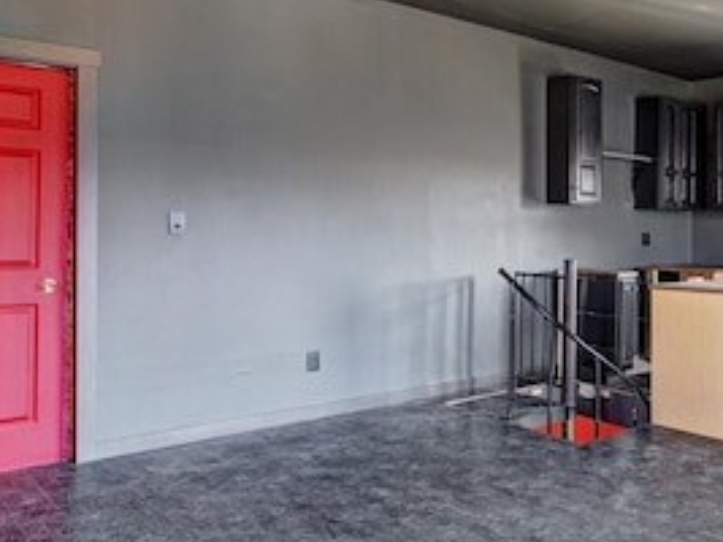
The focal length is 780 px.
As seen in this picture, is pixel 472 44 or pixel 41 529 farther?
pixel 472 44

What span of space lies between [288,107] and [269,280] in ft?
3.67

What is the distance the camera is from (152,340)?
16.0ft

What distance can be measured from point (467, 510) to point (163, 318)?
2.21 m

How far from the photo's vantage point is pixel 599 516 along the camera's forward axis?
337cm

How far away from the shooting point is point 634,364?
6.47 meters

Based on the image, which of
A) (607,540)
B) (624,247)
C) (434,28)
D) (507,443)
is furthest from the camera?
(624,247)

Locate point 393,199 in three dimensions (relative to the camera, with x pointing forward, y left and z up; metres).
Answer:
(5.68, -0.26, 0.52)

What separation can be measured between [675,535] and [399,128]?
138 inches

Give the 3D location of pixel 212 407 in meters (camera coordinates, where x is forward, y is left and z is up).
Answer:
(5.07, 0.82, -0.81)

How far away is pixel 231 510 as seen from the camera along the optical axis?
12.6 feet

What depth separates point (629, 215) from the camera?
722 cm

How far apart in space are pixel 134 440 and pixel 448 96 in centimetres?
313

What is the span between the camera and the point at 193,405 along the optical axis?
16.5 ft

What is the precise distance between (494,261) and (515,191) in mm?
625

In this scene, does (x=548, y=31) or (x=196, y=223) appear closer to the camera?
(x=196, y=223)

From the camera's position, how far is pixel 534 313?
21.1 feet

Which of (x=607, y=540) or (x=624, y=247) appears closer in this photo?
(x=607, y=540)

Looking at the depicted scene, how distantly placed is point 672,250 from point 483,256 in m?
2.66

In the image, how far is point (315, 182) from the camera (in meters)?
5.36

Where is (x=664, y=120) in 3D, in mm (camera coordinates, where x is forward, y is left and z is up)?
(7041, -2921, 1460)

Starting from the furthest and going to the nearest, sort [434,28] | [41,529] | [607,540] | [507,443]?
[434,28] → [507,443] → [41,529] → [607,540]

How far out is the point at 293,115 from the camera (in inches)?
207
